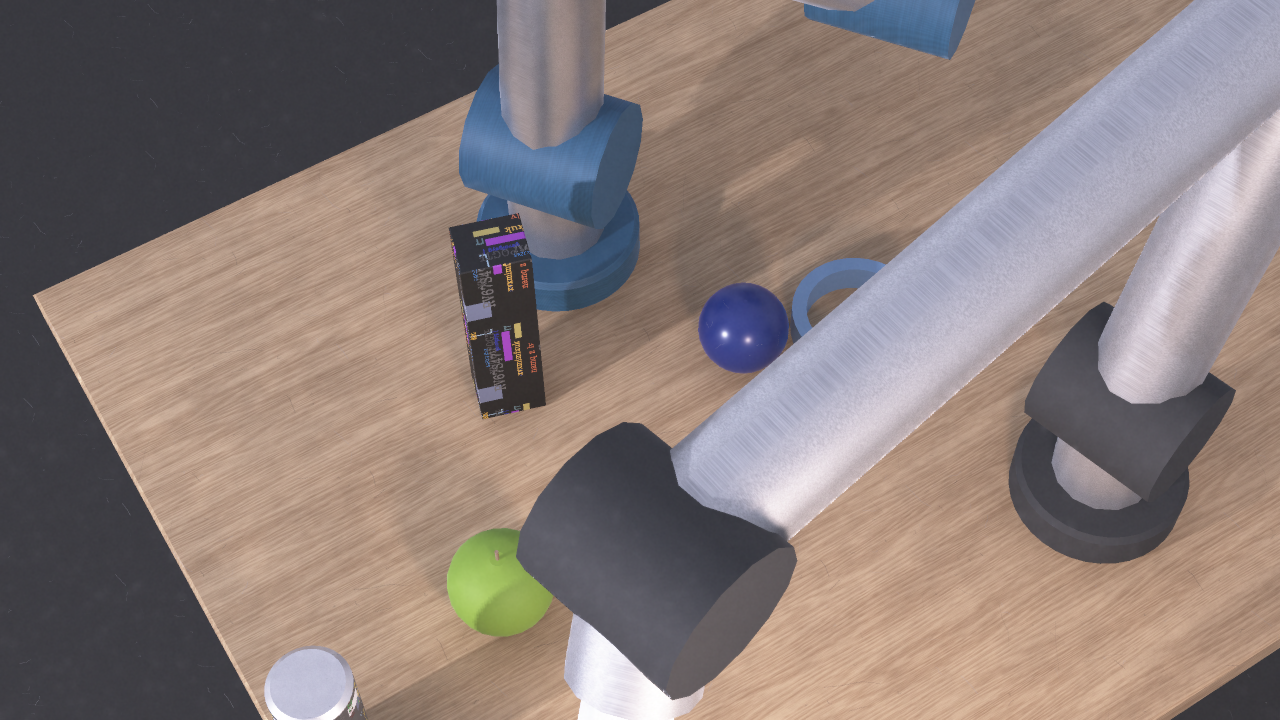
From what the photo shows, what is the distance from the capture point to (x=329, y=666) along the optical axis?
1093 millimetres

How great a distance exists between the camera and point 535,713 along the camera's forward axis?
1.218 metres

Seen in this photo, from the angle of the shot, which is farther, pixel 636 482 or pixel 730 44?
pixel 730 44

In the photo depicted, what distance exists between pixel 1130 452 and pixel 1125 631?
0.150 metres

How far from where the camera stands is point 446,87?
2.723m

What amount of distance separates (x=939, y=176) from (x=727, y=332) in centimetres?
26.5

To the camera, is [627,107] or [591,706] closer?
[591,706]

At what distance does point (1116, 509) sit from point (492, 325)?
1.464 ft

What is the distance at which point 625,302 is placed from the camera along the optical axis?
140.3 cm

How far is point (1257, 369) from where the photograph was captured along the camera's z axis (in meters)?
1.364

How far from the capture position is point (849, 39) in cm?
155.2

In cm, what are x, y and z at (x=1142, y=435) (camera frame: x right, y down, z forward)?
(31.8, 4.8, 116.0)

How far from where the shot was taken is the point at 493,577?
120.1 cm

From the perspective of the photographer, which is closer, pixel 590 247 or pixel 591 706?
pixel 591 706

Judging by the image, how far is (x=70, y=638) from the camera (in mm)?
2232

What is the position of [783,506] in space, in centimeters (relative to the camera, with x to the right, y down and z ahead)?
(6.8, 6.9, 86.4)

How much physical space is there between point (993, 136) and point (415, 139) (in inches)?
18.54
